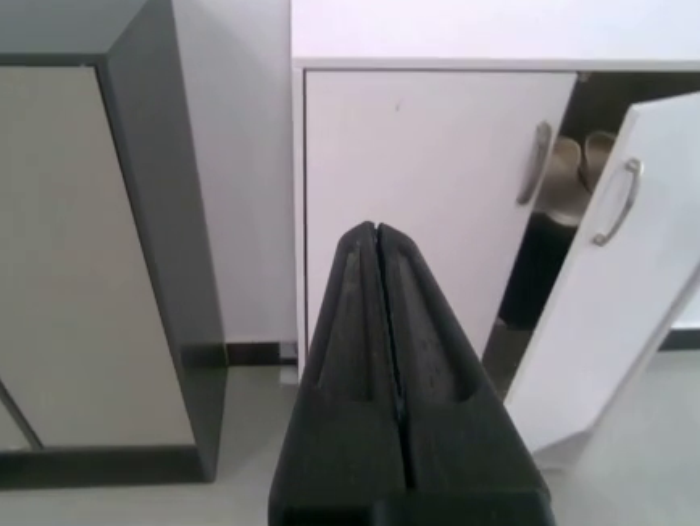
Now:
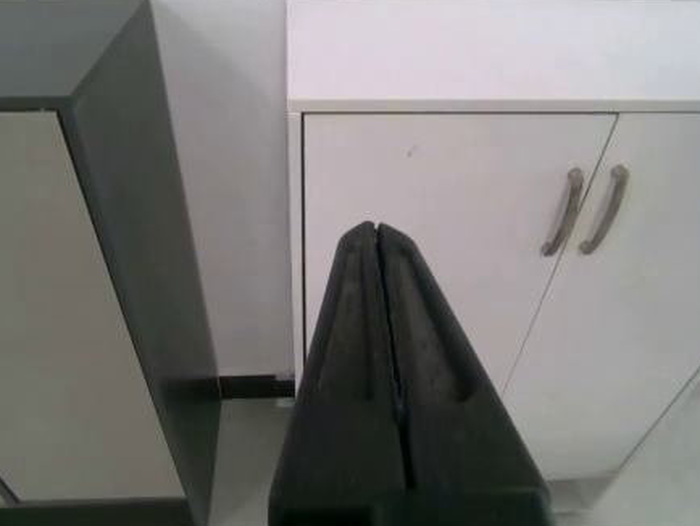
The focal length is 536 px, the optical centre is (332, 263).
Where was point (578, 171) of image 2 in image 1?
[545, 126]
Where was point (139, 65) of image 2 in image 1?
[159, 38]
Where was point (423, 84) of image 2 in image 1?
[409, 47]
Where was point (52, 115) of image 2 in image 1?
[90, 70]
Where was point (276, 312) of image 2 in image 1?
[280, 279]
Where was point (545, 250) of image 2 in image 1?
[520, 200]
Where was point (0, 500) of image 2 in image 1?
[27, 445]
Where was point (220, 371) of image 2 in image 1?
[227, 338]
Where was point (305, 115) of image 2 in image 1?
[307, 71]
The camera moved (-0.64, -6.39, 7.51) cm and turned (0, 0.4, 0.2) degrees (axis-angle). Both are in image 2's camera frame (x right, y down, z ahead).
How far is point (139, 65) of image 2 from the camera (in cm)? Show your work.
In image 1: (159, 38)
Lens distortion: small
Without the rotation = (159, 38) rotated by (0, -0.4, -0.2) degrees = (154, 38)
Parallax in y = 38 − 65 = -27 px
Pixels from centre = 38 − 263 = -225 px
Depth = (focal length × move down − pixels from centre × move ahead) / parallax = (536 × (-6.39) − (-225) × 7.51) / (-27) = (-3425.04 − (-1689.75)) / (-27) = -1735.29 / (-27) = 64.3 cm
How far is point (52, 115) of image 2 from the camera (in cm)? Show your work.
In image 1: (90, 70)
Lens distortion: small
Without the rotation = (90, 70) rotated by (0, -0.4, -0.2) degrees = (85, 70)
Parallax in y = 70 − 115 = -45 px
Pixels from centre = 70 − 263 = -193 px
Depth = (focal length × move down − pixels from centre × move ahead) / parallax = (536 × (-6.39) − (-193) × 7.51) / (-45) = (-3425.04 − (-1449.43)) / (-45) = -1975.61 / (-45) = 43.9 cm
